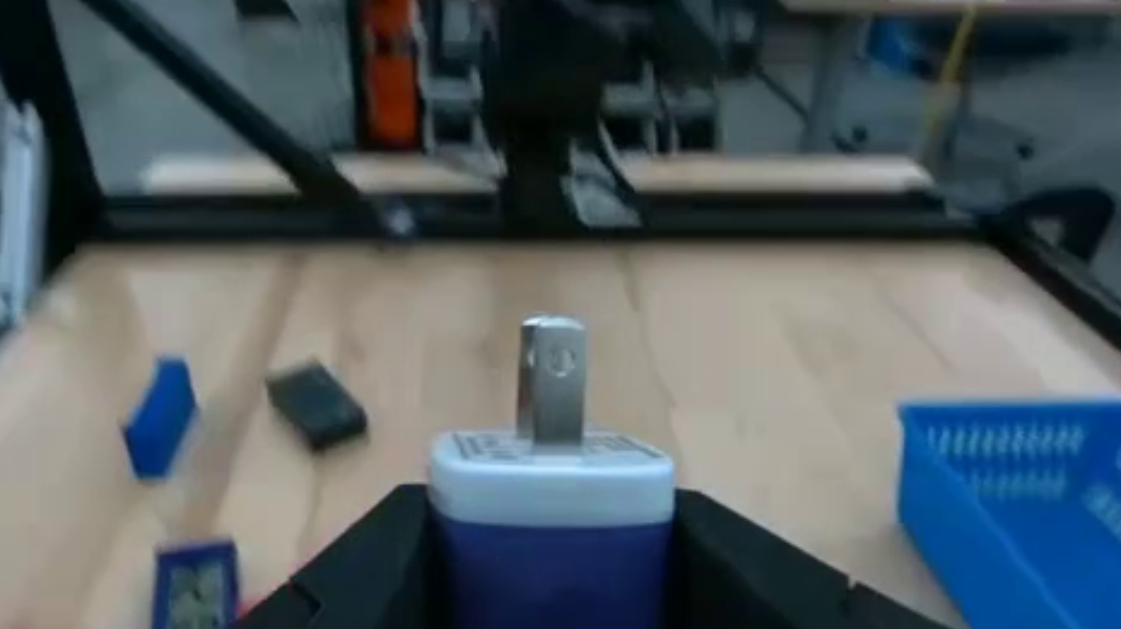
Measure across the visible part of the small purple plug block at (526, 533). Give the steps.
Actual span ≈ 2.7 cm
Edge pixels: (437, 533), (671, 533)
Span in the image = 671 - 437 = 234 px
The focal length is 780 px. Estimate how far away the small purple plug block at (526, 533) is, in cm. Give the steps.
Depth = focal length × actual span / span in the image = 780 × 2.7 / 234 = 9.0 cm
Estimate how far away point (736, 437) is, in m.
0.426
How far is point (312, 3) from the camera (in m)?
2.476
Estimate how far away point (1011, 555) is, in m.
0.284
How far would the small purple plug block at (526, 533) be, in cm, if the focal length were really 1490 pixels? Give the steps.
Depth = focal length × actual span / span in the image = 1490 × 2.7 / 234 = 17.2 cm
